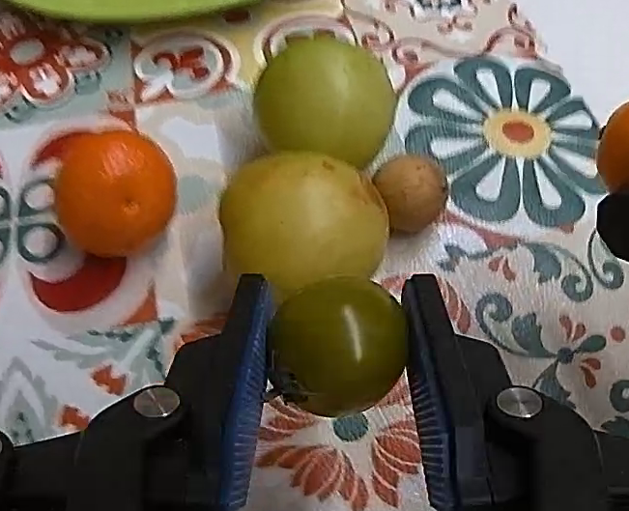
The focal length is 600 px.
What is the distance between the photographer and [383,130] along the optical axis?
0.187 m

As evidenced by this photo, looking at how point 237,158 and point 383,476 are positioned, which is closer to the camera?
point 383,476

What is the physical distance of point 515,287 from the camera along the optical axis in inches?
7.75

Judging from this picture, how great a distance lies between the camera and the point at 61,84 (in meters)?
0.226

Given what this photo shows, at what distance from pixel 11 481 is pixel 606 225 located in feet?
0.429

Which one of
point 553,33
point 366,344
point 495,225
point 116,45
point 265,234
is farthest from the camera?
point 553,33

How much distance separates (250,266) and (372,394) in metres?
0.058

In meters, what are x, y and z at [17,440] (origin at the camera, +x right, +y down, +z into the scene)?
(-0.090, 0.060, 0.161)

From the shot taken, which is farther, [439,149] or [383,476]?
[439,149]

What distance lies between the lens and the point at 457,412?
0.083m

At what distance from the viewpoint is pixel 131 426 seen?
78mm

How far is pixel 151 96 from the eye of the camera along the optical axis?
226 millimetres

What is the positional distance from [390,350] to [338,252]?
0.051m

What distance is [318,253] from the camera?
0.506 feet

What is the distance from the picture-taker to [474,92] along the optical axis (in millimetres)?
238

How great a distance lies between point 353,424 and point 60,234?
116mm

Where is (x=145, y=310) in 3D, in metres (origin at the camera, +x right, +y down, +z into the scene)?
(-0.054, 0.019, 0.185)

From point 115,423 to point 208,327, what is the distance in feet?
0.349

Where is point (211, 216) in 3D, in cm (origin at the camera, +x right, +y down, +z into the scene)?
(-3.6, -1.3, 20.3)

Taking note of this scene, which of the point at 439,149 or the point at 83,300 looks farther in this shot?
the point at 439,149

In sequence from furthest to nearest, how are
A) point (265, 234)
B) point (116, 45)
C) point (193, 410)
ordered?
point (116, 45) → point (265, 234) → point (193, 410)

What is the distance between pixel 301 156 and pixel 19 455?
0.367 feet

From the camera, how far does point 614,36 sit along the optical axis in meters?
0.267
